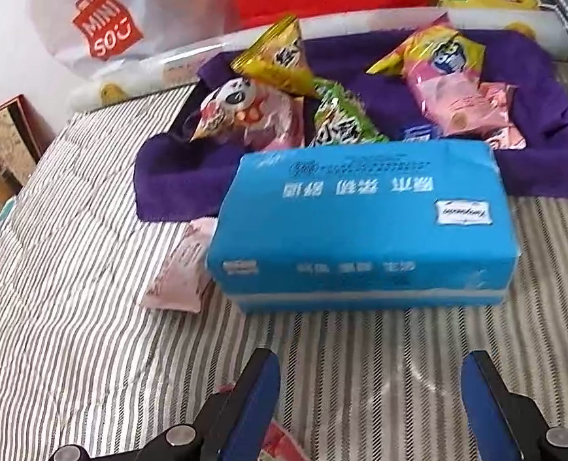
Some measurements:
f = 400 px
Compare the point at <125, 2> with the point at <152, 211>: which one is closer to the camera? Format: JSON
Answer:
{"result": "point at <152, 211>"}
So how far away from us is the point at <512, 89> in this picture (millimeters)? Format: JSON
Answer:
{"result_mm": 296}
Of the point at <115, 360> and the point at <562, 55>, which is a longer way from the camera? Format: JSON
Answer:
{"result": "point at <562, 55>"}
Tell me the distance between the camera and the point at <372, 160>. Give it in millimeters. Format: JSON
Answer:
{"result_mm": 216}
